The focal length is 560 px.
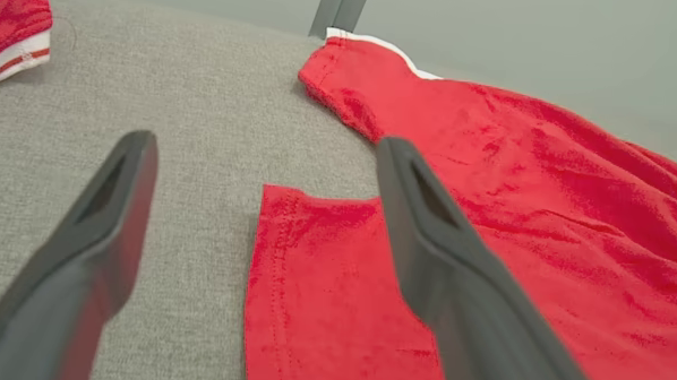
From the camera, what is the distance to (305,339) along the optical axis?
0.223m

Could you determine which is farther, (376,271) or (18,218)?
(376,271)

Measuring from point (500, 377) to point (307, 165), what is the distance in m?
0.246

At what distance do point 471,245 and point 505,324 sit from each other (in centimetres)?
1.3

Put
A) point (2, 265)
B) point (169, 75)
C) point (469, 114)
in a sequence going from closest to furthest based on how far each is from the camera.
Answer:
point (2, 265) → point (169, 75) → point (469, 114)

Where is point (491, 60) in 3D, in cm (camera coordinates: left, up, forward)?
(-23.5, 20.3, 88.6)

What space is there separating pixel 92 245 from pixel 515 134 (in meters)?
0.368

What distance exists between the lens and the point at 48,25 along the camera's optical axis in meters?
0.263

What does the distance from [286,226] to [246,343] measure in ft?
0.184

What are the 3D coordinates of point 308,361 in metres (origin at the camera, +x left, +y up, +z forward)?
(0.012, -0.063, 0.215)

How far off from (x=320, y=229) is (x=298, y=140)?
79 millimetres

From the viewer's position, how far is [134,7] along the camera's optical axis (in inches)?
15.79

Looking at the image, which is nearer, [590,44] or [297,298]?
[297,298]

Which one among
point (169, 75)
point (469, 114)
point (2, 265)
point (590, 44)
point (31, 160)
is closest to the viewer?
point (2, 265)

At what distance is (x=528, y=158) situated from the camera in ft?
1.275

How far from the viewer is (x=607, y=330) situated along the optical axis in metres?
0.297

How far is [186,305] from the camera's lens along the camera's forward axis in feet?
0.713

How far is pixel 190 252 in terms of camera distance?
235 mm

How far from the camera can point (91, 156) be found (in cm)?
25.1

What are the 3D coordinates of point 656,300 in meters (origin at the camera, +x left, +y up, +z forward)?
(-0.163, -0.056, 0.322)

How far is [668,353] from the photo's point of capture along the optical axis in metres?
0.292

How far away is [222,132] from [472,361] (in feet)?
0.822

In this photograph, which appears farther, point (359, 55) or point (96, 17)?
point (359, 55)
